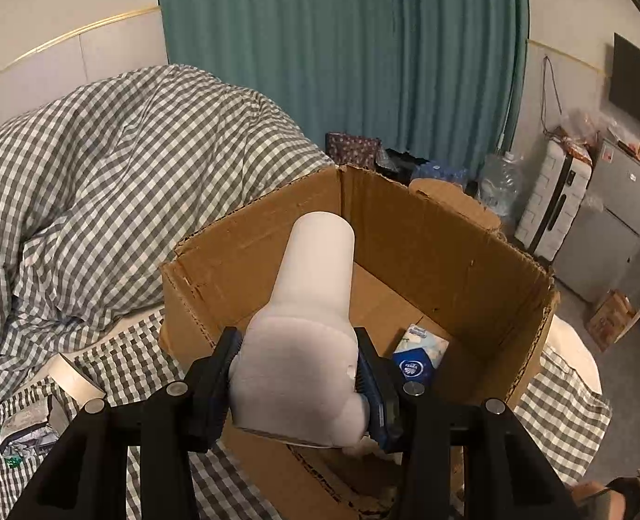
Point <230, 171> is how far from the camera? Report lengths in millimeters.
379
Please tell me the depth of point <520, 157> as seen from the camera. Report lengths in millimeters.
1235
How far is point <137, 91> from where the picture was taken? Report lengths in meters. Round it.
0.32
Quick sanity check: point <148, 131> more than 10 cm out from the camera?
yes
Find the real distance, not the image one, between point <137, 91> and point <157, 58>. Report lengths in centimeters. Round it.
77
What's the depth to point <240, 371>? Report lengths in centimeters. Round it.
8
